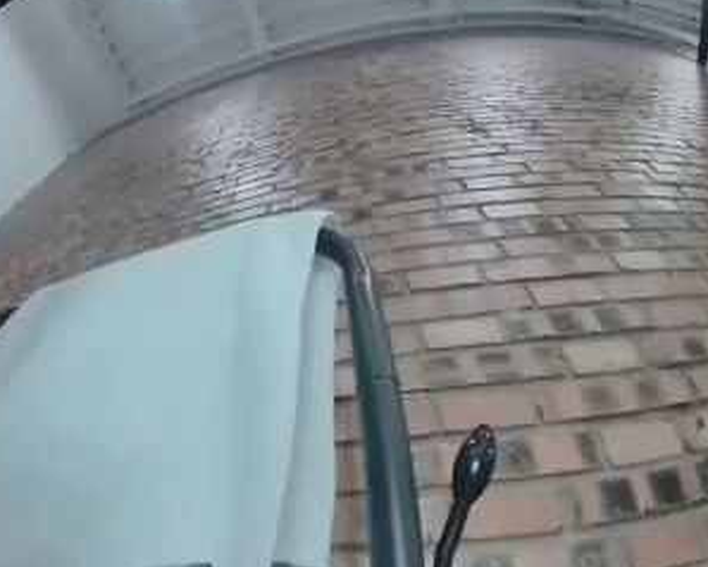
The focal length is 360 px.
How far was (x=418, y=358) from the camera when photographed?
0.491 meters

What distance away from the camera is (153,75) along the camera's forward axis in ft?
12.200

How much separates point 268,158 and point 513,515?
116.7 centimetres

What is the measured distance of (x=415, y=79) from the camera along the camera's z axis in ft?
5.694

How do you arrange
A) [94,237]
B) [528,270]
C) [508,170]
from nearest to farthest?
[528,270], [508,170], [94,237]

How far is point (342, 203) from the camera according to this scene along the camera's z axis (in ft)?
2.789

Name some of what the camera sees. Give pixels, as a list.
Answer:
- cloth [146,422]

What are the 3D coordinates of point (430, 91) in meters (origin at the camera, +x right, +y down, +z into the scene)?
(0.334, -0.783, 1.520)

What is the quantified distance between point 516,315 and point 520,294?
0.164 ft

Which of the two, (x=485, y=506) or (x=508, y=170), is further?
(x=508, y=170)

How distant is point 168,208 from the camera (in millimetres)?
1050

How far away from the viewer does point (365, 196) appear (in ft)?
2.822

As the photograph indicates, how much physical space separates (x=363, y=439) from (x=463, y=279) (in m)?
0.465

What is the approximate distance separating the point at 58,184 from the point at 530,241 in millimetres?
2708

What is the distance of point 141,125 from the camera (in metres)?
2.692

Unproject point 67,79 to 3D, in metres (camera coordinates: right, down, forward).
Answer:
(-2.786, -2.430, 3.011)

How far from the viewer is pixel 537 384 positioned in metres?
0.445

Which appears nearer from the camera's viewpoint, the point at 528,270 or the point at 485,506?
the point at 485,506
